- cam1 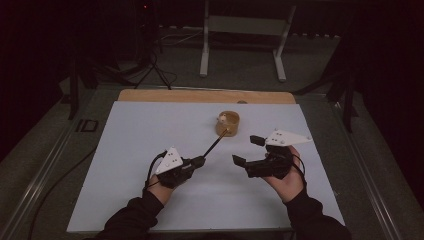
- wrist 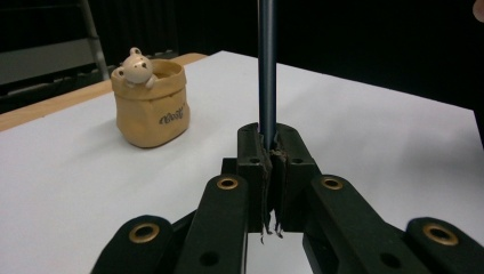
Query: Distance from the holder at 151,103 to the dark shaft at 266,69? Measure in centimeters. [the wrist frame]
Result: approx. 19.7 centimetres
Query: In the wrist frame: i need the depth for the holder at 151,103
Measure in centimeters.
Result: approx. 25.5 centimetres
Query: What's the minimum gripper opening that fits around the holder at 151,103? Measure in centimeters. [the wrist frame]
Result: approx. 7.3 centimetres
